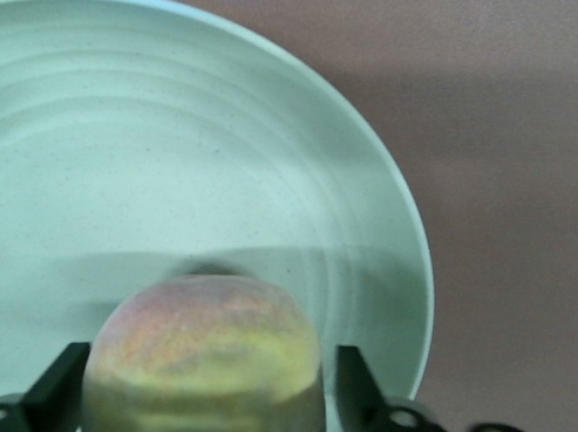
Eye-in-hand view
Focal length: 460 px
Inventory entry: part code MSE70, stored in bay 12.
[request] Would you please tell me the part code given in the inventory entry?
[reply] The part code is MSE70.
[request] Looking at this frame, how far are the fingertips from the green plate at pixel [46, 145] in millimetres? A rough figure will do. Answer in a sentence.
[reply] The fingertips are 96 millimetres from the green plate at pixel [46, 145].
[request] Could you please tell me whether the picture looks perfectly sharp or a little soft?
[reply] The picture looks a little soft and slightly blurry.
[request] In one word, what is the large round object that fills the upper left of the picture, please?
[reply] Plate
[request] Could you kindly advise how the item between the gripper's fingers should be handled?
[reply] Hold it gently, with just enough grip to keep it from slipping, so it doesn't get bruised or marked.
